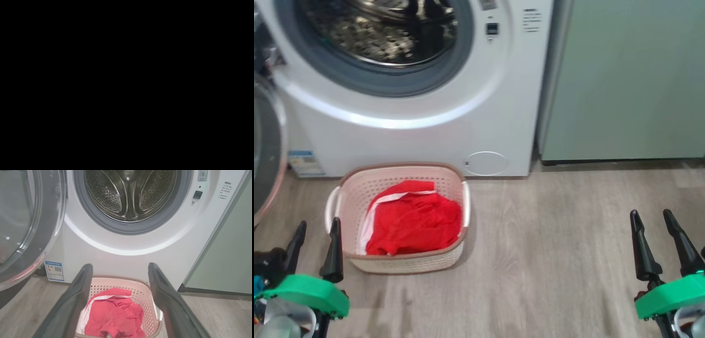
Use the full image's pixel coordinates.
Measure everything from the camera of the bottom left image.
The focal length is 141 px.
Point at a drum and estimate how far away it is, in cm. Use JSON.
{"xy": [130, 185], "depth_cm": 43.7}
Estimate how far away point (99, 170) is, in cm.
41.6
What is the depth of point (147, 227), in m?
0.503
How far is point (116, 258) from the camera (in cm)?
56.7
